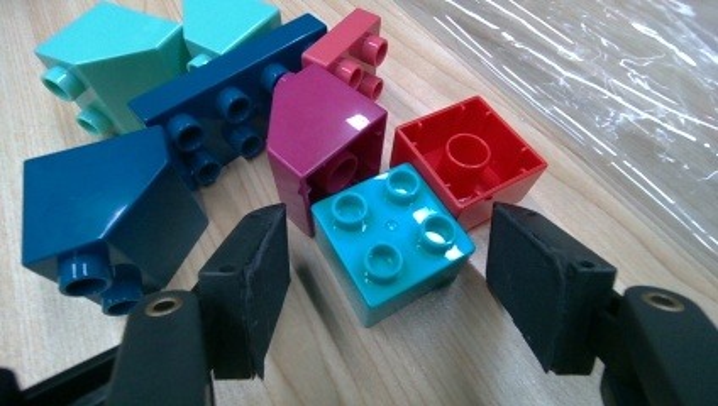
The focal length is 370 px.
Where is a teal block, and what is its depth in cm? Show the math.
Location: (115, 54)
Edges: (73, 101), (165, 21)
Apparent size = √((165 - 73)² + (101 - 21)²) = 122 px
True size ≈ 3.8 cm
Depth = focal length × true size / apparent size = 370 × 3.8 / 122 = 11.5 cm
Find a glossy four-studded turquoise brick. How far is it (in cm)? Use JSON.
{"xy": [395, 242], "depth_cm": 9.1}
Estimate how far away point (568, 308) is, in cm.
6.3
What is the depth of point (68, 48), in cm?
10.8
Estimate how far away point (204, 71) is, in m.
0.104
